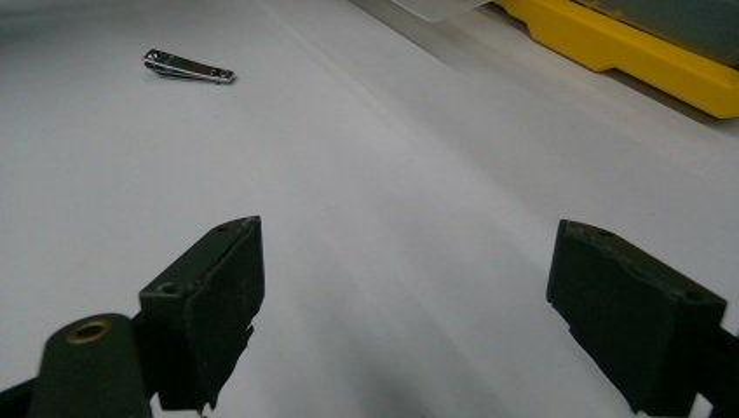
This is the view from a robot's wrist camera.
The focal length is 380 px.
**Estimate the camera's range to the nail clipper at (x=189, y=67). A rough figure will do.**
24 cm.

**Which is closer: the surface at (x=431, y=269), the surface at (x=253, y=246)?**
The surface at (x=253, y=246).

**For this photo, is the surface at (x=591, y=342) or the surface at (x=715, y=75) closer to the camera?**
The surface at (x=591, y=342).

**What's the distance to the surface at (x=283, y=25) from the camera position? A rough figure will do.**
27 cm.

